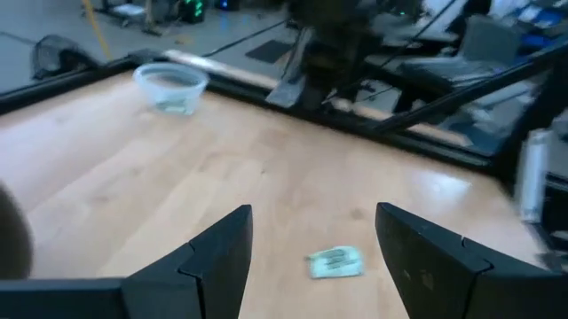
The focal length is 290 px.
**Would you mind estimating how wide the lone packet is? Roughly is fine.**
3 cm

